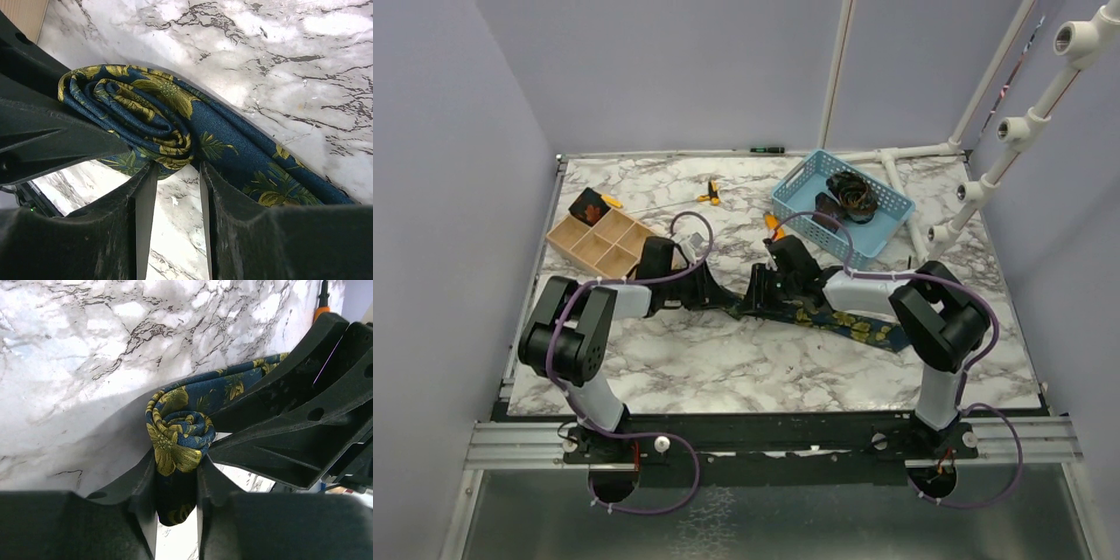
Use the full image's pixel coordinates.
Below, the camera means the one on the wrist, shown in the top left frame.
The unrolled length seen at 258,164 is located 5.0 cm from the end effector's fingertips.
